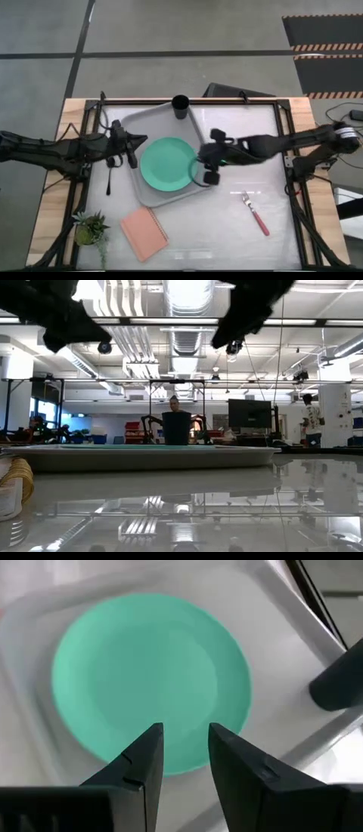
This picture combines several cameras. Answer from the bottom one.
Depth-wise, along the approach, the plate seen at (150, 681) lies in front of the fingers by 20.0cm.
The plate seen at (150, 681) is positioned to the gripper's left.
